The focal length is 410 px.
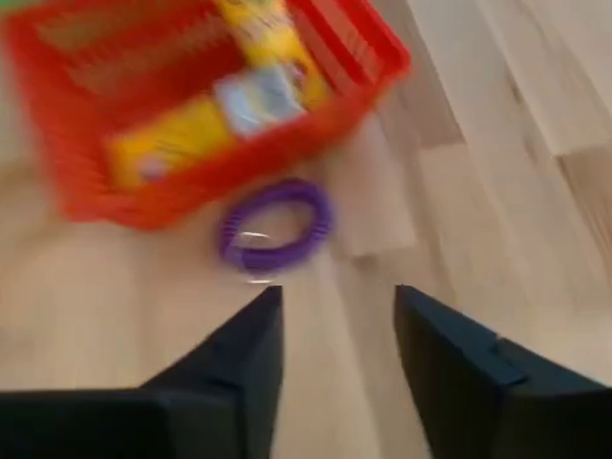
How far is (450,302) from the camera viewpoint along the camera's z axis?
0.196 meters

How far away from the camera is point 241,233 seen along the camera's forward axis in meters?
0.206

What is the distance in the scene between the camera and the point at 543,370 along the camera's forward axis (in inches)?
2.47

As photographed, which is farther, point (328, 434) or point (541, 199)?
point (541, 199)

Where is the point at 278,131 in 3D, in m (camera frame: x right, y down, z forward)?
(-0.011, -0.040, 0.171)

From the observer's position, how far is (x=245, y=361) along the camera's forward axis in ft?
0.215

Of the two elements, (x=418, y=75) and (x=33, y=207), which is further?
(x=418, y=75)

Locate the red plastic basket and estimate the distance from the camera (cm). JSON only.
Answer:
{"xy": [70, 152], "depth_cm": 17.5}

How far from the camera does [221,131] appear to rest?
0.189 m

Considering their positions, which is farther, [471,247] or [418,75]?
[418,75]

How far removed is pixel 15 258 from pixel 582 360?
27.4 cm

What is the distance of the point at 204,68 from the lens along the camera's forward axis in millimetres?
239

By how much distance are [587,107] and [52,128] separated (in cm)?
27.7

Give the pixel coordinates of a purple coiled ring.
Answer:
(273, 228)

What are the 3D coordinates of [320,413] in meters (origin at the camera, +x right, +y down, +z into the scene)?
(0.006, 0.080, 0.180)

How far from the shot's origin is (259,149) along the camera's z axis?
181mm

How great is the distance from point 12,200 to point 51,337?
0.077 metres

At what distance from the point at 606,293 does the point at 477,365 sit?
17.8 cm

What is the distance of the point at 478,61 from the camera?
0.246 meters
